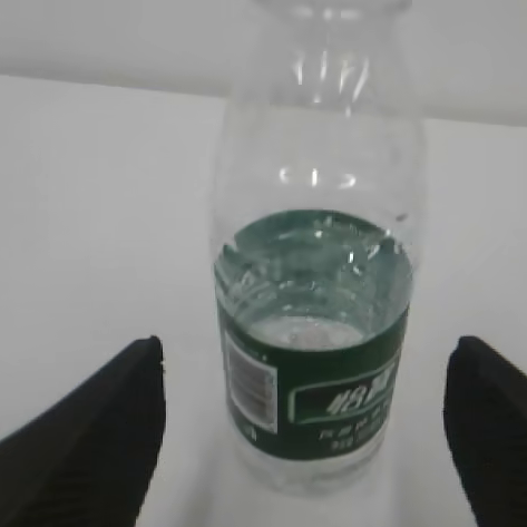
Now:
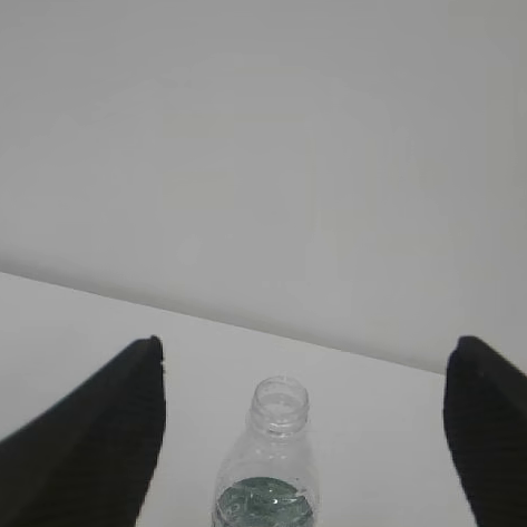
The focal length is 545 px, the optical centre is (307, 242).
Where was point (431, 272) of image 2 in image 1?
out of view
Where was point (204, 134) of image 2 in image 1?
out of view
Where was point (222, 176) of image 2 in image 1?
out of view
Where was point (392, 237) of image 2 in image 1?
out of view
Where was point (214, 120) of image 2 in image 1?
out of view
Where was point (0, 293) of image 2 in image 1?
out of view
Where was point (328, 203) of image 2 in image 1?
out of view
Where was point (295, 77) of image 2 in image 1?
out of view
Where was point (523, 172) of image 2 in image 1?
out of view
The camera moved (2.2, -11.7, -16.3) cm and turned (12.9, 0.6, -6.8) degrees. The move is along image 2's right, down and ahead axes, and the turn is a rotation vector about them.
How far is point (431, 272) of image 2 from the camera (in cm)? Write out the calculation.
Match in image 1: out of view, so can't triangulate
Depth ≈ 56.5 cm
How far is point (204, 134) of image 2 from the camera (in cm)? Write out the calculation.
Match in image 1: out of view, so can't triangulate
Depth ≈ 54.8 cm
